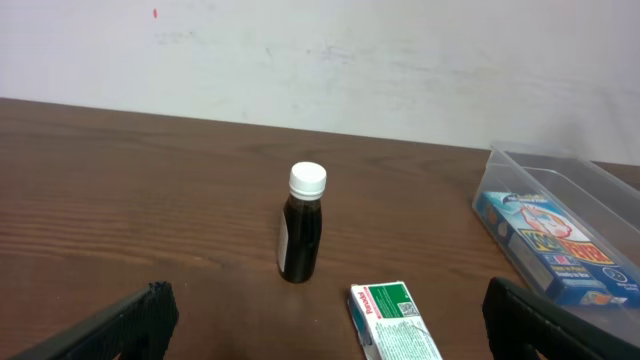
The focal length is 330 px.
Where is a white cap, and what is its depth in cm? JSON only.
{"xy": [307, 180], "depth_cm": 25.8}
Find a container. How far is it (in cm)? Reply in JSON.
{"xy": [592, 198], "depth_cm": 39.6}
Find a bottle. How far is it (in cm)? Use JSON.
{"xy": [301, 225], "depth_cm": 27.6}
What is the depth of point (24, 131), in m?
0.48
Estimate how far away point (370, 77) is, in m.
0.58
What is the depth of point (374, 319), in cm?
25.1
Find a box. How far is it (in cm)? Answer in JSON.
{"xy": [394, 335], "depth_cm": 24.1}
